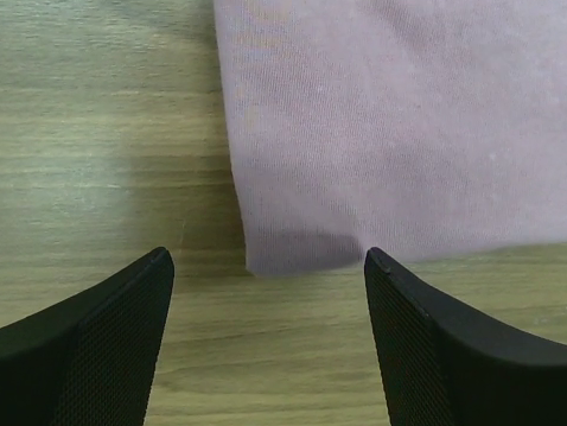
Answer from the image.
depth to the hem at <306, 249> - 16.8 cm
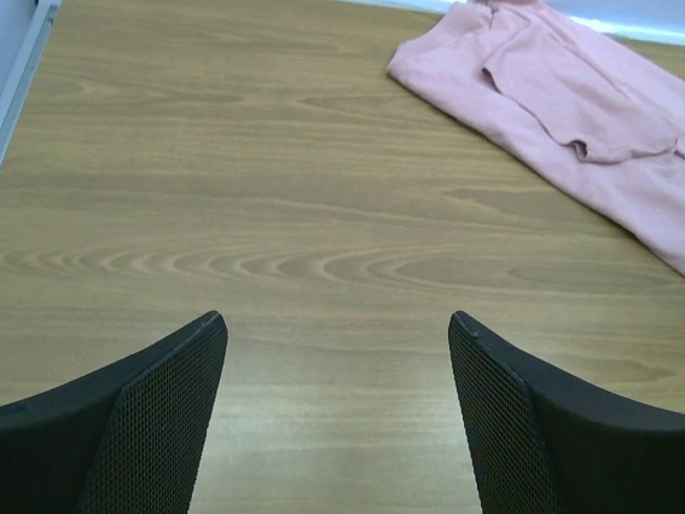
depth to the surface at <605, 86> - 48.0 cm
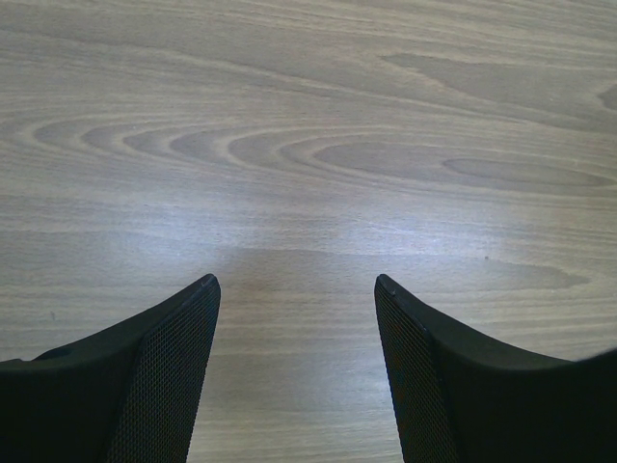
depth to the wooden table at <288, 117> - 25.3 cm
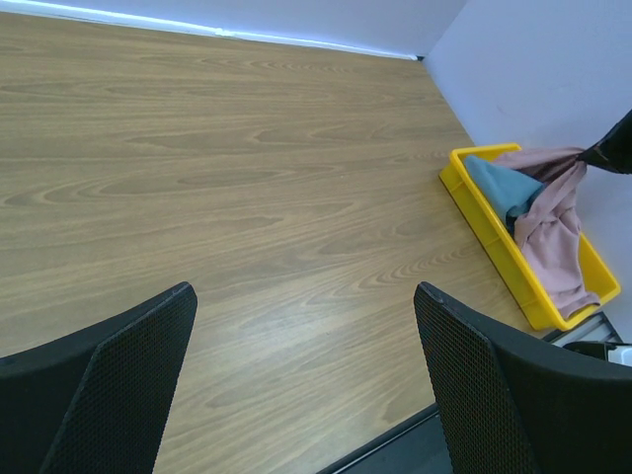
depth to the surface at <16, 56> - 50.6 cm
